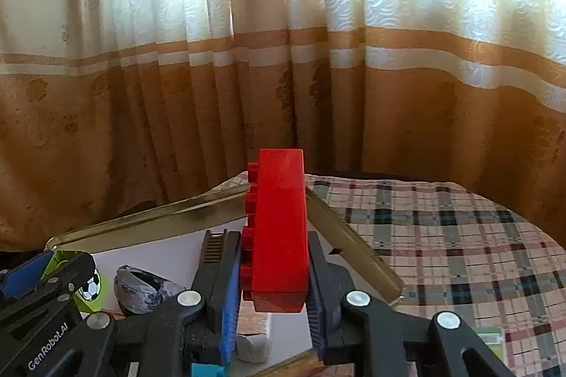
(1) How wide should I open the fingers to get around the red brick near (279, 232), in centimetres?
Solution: 1.9 cm
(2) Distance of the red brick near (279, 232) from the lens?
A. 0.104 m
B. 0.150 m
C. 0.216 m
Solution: A.
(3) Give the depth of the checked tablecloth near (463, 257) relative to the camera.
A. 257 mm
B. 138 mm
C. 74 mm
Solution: A.
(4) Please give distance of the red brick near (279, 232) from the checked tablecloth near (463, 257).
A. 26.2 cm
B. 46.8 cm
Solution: A.
